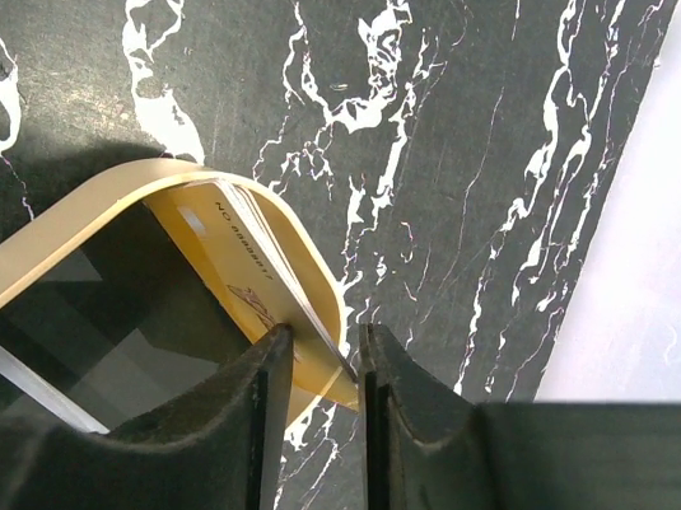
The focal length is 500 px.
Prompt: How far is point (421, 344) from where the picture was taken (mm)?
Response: 282 millimeters.

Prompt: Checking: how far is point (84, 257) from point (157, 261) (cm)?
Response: 2.3 centimeters.

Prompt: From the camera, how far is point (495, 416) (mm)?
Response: 34 millimeters.

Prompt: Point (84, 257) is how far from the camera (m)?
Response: 0.161 meters.

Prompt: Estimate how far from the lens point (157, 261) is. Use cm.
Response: 17.6 centimeters.

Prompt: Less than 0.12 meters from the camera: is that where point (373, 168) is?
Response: No.

